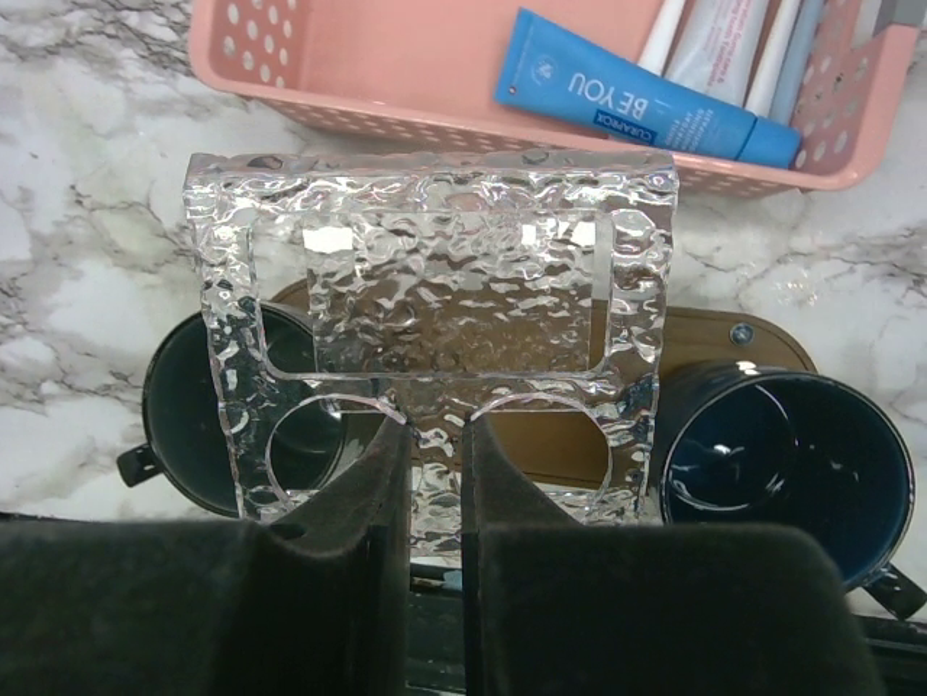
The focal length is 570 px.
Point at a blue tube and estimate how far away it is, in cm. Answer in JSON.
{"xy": [558, 76], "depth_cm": 28.5}
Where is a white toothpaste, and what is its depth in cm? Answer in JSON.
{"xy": [713, 58], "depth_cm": 28.1}
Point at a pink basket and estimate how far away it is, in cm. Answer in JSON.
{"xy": [394, 68], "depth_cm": 32.1}
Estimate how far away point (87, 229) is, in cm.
35.7
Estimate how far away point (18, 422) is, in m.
0.377
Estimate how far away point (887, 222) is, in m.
0.297
